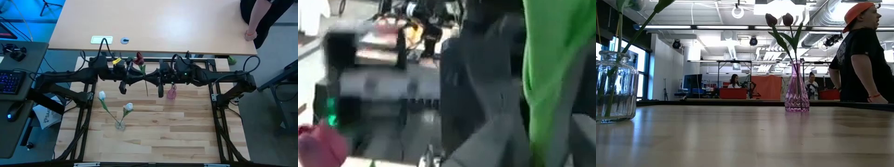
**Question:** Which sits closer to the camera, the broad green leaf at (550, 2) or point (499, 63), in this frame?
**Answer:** broad green leaf at (550, 2)

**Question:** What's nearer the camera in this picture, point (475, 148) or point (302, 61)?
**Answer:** point (475, 148)

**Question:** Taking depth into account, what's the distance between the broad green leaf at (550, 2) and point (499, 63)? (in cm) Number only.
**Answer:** 7.7

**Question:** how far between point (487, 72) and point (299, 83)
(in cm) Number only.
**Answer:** 352.5

